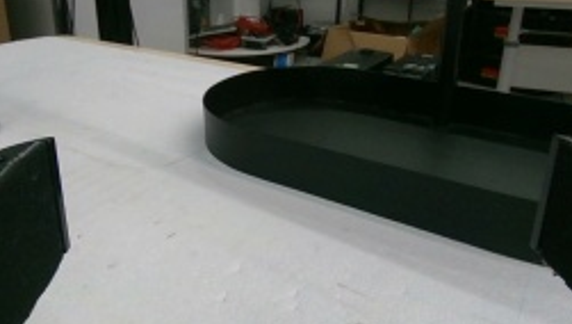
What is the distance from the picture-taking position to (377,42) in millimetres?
2531

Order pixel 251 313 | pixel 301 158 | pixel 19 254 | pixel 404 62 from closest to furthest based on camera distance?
1. pixel 19 254
2. pixel 251 313
3. pixel 301 158
4. pixel 404 62

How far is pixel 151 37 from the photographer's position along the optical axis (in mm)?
2634

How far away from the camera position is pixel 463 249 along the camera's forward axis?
0.775 feet

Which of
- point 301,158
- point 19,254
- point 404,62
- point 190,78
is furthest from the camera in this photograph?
point 404,62

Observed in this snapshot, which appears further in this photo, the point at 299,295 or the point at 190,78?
the point at 190,78

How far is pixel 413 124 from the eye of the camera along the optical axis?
0.378 meters

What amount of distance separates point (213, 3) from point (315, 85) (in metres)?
3.030

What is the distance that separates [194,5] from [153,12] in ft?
1.920

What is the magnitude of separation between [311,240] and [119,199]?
0.359 ft

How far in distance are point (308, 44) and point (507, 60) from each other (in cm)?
173.8

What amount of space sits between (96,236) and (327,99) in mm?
237

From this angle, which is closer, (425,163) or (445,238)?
(445,238)

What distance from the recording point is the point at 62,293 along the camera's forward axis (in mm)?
199

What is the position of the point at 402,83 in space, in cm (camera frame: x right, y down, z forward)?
(8.8, -6.1, 38.6)

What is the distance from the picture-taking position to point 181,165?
1.021ft

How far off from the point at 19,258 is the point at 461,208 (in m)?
0.199

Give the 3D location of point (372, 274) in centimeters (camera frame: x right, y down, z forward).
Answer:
(3.6, 4.8, 21.8)

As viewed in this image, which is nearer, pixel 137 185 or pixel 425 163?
pixel 137 185

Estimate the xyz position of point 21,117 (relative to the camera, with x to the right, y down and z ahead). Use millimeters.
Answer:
(-215, -36, 383)

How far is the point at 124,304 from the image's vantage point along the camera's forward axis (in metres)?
0.194

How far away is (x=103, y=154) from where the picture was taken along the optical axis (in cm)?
32.3

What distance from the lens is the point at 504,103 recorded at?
35.5cm
